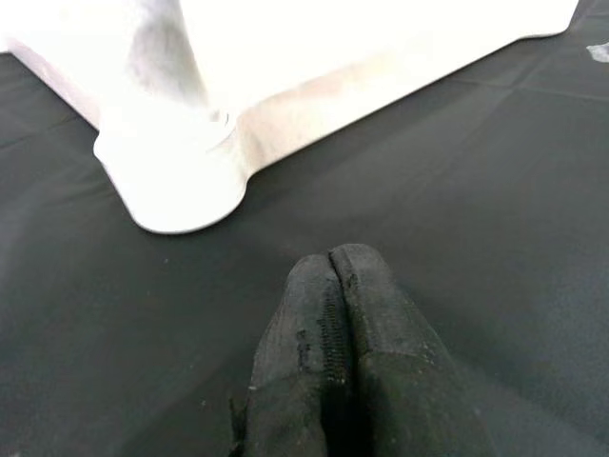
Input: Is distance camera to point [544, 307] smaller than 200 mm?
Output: yes
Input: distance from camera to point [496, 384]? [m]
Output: approx. 0.096 m
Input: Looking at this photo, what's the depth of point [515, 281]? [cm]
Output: approx. 15.1 cm
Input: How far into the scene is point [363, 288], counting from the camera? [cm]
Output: approx. 7.1 cm
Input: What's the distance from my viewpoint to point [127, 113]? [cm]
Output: approx. 14.8 cm
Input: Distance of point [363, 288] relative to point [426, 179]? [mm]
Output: approx. 117 mm
